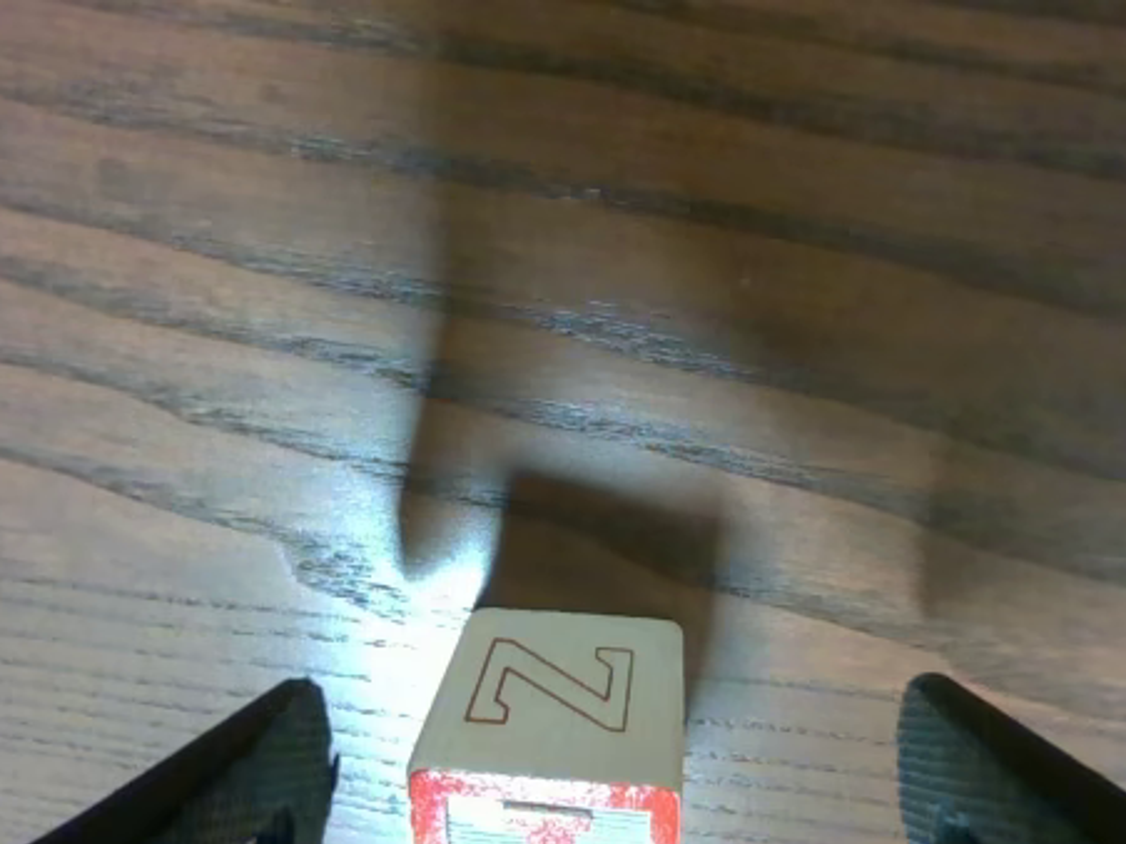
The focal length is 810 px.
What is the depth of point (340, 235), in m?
0.10
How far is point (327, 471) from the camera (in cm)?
10.8
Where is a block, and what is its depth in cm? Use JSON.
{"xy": [546, 758], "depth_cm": 8.7}
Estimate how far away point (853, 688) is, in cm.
11.3
